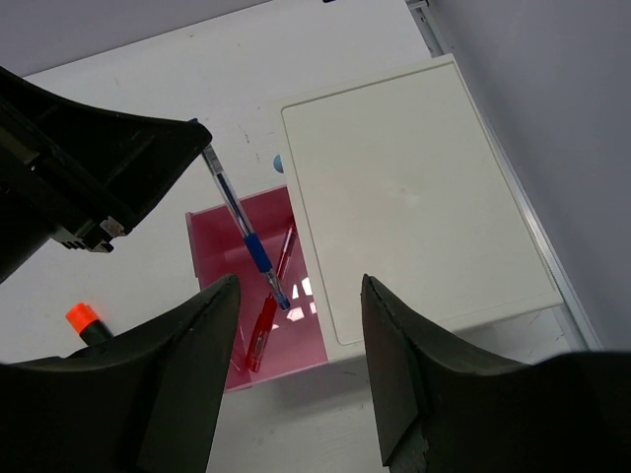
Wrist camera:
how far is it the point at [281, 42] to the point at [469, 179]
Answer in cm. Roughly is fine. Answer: Around 40 centimetres, point to point.
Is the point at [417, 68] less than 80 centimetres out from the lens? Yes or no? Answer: Yes
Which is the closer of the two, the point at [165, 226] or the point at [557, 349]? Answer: The point at [557, 349] is in front.
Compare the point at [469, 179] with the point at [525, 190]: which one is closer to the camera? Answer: The point at [469, 179] is closer.
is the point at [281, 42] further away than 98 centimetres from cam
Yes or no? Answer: No
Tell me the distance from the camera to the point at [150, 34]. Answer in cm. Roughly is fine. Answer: Depth: 60 centimetres.
